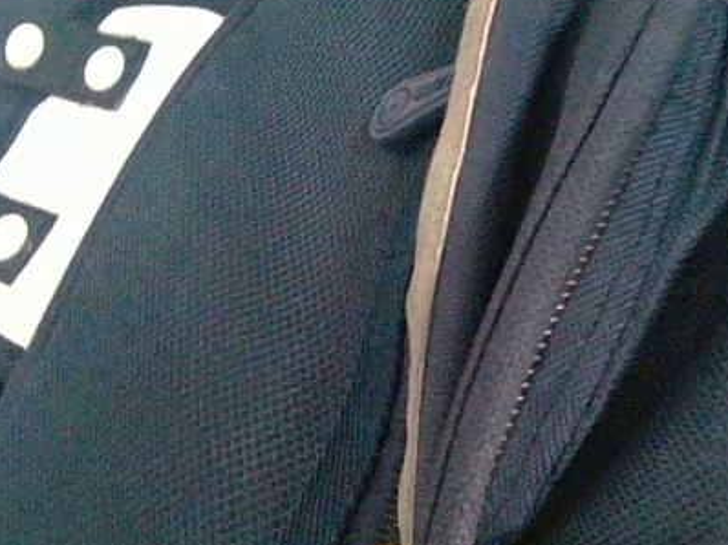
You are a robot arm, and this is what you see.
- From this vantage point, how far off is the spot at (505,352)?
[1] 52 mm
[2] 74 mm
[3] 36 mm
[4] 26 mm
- 2
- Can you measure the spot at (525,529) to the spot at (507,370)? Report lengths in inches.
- 1.1 in
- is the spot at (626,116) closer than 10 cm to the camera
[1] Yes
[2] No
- 1
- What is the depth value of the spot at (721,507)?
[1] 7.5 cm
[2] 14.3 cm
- 1
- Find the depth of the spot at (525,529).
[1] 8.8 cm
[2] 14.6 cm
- 1
